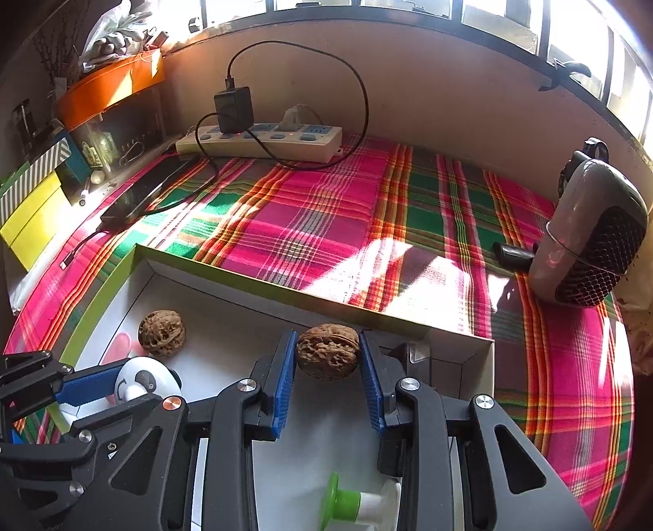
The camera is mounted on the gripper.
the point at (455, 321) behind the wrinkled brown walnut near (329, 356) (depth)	50mm
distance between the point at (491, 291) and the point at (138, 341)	268mm
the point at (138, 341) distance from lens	136mm
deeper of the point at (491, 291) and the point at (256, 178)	the point at (256, 178)
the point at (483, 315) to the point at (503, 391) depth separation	37mm
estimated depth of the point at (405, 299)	165mm
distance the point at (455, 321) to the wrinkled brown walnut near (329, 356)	101mm
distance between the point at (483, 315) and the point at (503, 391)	59mm
